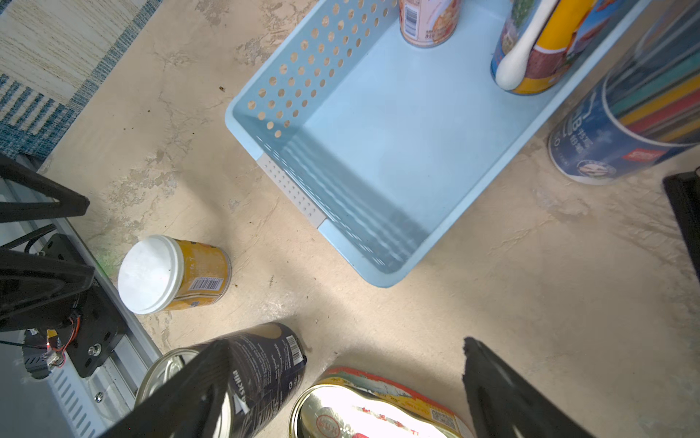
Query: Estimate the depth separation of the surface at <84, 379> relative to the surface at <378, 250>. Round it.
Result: ~5 centimeters.
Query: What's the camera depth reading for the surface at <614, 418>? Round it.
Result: ~18 centimeters.
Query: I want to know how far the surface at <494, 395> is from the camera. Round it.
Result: ~8 centimeters.
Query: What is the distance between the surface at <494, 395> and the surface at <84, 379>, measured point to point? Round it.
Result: ~45 centimeters.
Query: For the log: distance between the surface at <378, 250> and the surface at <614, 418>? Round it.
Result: ~21 centimeters.
